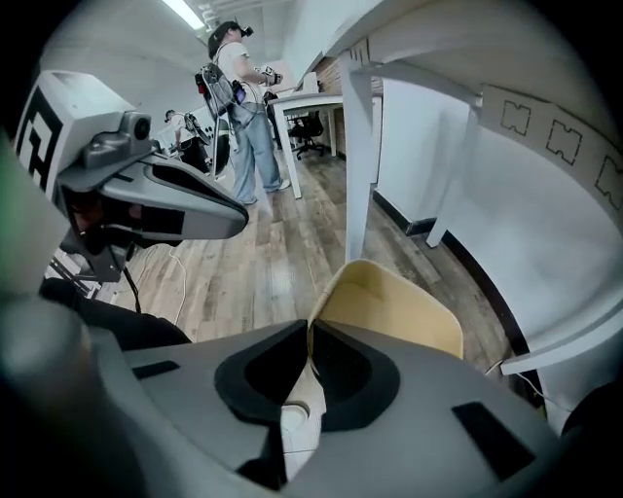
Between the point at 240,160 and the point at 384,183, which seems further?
the point at 240,160

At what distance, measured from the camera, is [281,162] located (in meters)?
2.094

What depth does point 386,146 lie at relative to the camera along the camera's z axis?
73.4cm

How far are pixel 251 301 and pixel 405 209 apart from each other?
97.4cm

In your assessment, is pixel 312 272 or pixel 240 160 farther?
pixel 240 160

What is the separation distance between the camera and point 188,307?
65.0 cm

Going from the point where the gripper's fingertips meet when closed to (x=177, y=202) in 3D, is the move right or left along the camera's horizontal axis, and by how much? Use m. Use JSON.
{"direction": "left", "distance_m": 0.073}

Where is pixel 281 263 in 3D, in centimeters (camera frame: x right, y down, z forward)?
(-14.9, 8.4, 78.3)

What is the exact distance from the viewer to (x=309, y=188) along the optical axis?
1.362m

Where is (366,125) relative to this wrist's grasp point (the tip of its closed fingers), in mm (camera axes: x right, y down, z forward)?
(137, -332, 159)

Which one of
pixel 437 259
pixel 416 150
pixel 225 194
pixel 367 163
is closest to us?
pixel 225 194

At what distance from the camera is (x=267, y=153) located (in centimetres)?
113.6

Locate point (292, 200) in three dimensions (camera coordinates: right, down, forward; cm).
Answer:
(-14.6, -40.7, 123.3)

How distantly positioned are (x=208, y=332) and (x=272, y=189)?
1322 mm

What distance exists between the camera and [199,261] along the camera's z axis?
0.891m

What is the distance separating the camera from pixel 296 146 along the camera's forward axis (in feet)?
7.821

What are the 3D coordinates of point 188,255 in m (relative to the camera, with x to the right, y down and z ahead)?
(-0.947, 0.060, 0.958)

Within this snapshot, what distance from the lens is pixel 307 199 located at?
1.204 meters

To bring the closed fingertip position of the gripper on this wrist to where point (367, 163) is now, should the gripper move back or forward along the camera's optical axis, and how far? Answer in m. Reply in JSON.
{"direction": "forward", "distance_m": 0.224}

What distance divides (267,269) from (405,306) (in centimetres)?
70.8

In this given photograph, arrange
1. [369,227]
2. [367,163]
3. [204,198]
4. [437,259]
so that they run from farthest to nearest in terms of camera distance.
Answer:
[369,227]
[437,259]
[367,163]
[204,198]

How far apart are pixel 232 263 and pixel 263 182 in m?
0.928

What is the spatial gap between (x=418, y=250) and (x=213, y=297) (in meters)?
1.139

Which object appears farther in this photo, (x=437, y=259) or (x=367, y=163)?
(x=437, y=259)

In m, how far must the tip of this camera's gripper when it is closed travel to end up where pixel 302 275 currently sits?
0.613

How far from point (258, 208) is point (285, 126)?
69.3 cm

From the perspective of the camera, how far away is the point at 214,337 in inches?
21.19
